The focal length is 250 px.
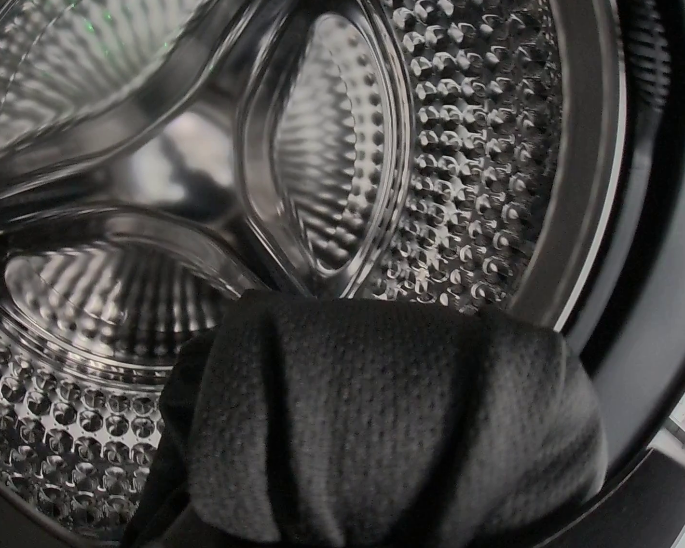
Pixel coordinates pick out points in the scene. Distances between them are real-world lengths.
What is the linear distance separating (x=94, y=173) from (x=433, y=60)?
0.324 metres

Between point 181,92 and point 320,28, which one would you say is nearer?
point 181,92

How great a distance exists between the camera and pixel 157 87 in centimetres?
11.2

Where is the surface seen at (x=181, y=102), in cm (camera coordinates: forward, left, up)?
(12.6, 10.7, 11.8)

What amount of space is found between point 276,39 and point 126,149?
0.477 feet

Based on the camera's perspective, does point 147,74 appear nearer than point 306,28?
Yes

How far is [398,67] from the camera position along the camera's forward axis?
234 mm

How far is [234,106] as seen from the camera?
0.482 feet

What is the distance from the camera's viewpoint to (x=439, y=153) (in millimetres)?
261

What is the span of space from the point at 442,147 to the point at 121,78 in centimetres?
30.6

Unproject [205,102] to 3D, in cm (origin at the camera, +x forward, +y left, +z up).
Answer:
(13.5, 9.3, 12.1)

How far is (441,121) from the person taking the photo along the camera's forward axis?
0.242 m

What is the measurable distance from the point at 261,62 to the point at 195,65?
52 millimetres

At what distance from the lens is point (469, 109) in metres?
0.210

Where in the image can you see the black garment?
(381, 429)

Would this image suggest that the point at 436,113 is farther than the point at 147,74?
Yes

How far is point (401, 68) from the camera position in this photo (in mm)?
234

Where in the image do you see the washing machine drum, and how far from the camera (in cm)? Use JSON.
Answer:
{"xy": [130, 81], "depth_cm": 10.2}

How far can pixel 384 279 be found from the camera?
327 millimetres
